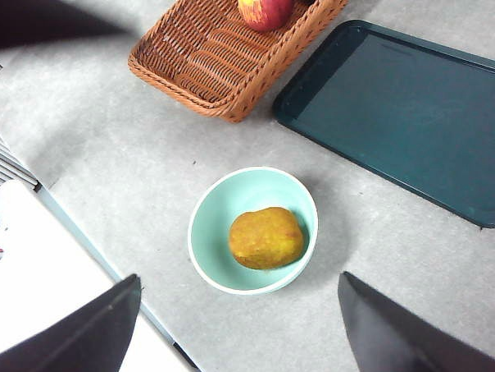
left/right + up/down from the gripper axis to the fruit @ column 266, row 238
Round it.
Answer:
Right: 1 inch, down: 3 inches
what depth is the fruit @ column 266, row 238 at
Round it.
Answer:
Around 13 inches
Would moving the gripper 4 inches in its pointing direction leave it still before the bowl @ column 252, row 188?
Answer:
Yep
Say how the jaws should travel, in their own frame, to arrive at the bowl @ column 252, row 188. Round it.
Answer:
Right: 1 inch, down: 2 inches, forward: 10 inches
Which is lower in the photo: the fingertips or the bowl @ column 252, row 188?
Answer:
The fingertips
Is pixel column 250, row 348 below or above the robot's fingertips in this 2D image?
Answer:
Below
